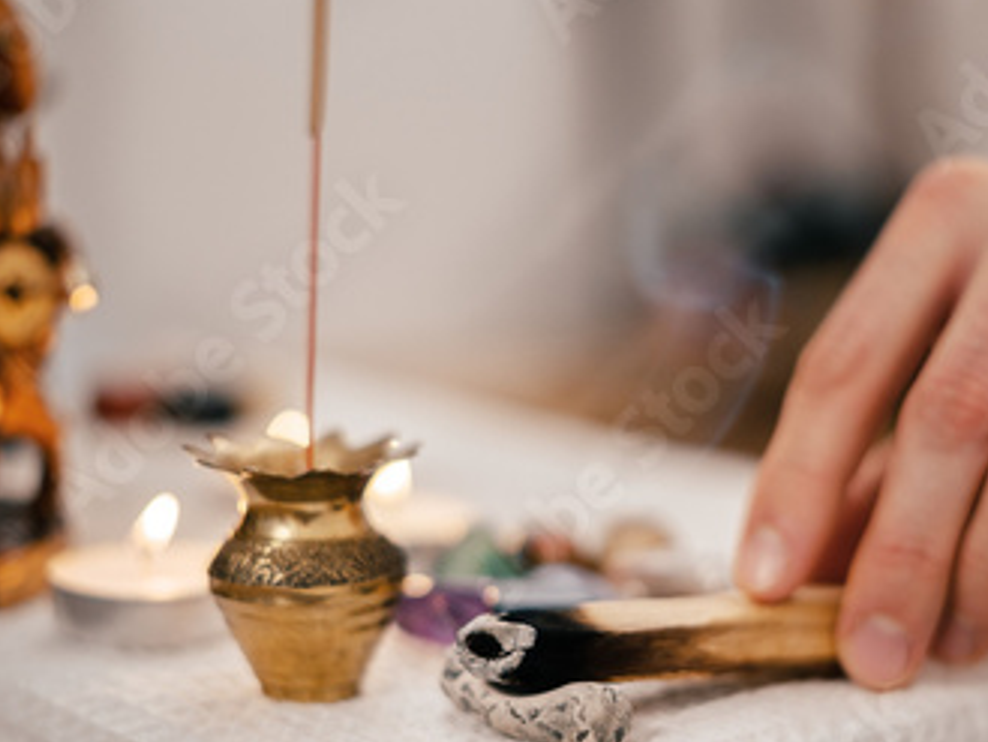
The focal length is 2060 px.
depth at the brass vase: 0.400 meters
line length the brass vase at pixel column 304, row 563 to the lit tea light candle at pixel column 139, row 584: 0.069 meters
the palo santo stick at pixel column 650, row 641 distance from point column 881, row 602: 0.054 meters
